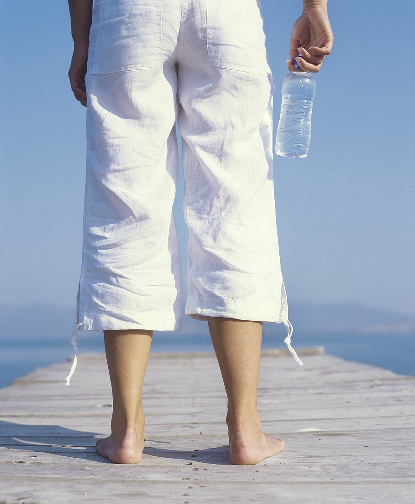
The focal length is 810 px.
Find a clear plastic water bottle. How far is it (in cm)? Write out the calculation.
Position in the image: (295, 114)
Edges: (290, 156), (295, 60)
Apparent span = sqrt((295 - 290)^2 + (156 - 60)^2) = 96 px
Real span: about 21.8 cm
Depth = focal length * real span / apparent span = 810 * 21.8 / 96 = 183.9 cm
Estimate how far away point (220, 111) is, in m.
1.372
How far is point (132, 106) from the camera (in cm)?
136.4
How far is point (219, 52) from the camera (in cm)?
136.3
